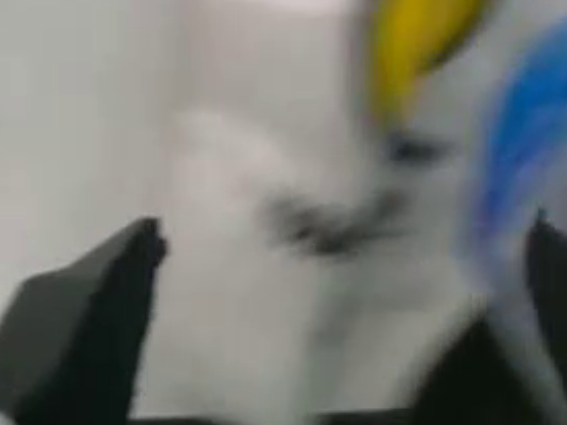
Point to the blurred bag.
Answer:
[539, 77]

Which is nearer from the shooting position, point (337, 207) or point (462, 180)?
point (337, 207)

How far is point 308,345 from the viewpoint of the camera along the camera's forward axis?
1.132 ft

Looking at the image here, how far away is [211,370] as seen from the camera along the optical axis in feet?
1.20

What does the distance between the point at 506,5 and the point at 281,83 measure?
0.16 metres

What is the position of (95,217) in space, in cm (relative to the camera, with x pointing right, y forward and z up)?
(-11.4, 40.7, -0.3)

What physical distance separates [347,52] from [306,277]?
0.283 ft

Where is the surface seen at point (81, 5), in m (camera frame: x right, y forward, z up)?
(-0.100, 0.336, 0.077)

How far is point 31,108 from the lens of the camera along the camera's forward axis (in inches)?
14.03

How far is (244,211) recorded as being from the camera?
344 mm

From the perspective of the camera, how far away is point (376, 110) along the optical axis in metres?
0.31

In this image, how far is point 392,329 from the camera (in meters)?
0.54

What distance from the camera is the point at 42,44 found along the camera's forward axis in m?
0.34

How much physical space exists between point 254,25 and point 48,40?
4.18 inches

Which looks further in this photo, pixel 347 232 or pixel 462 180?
pixel 462 180

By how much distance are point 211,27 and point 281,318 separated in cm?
11.7

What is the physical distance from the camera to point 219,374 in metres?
0.36
